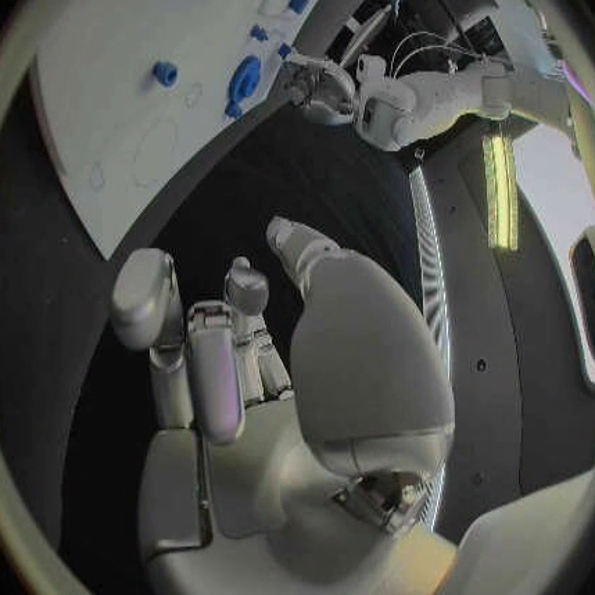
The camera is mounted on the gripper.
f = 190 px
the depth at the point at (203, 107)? The camera is 16.0 cm from the point at (203, 107).
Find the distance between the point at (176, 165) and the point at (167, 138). Somewhere around 5.6 cm.
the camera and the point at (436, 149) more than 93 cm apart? Yes
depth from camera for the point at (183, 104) Roughly 12.7 cm.
